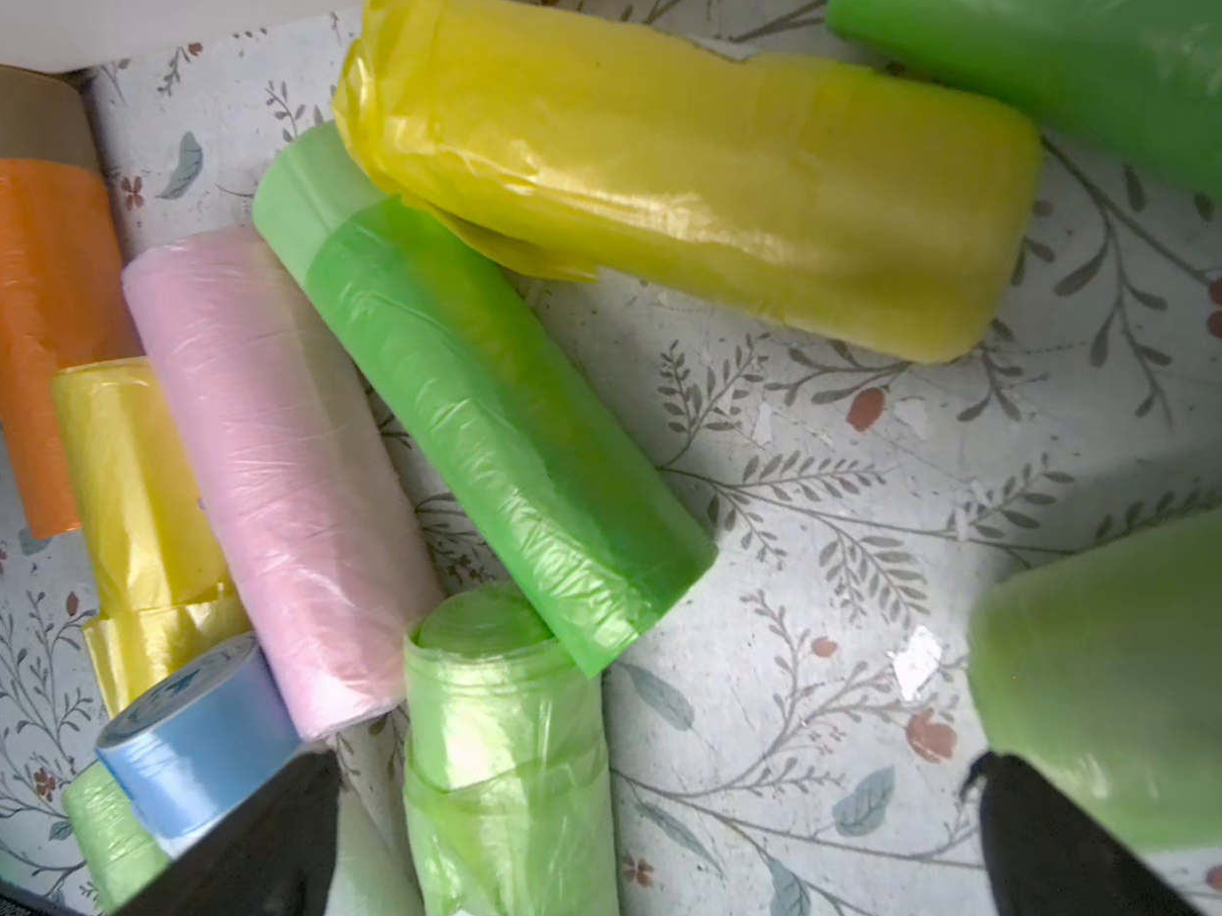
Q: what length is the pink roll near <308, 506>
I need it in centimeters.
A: 13.1 centimetres or so.
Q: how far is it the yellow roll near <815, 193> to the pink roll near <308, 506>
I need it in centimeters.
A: About 15.0 centimetres, straight-line.
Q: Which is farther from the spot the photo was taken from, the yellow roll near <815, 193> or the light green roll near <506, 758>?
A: Farther: the light green roll
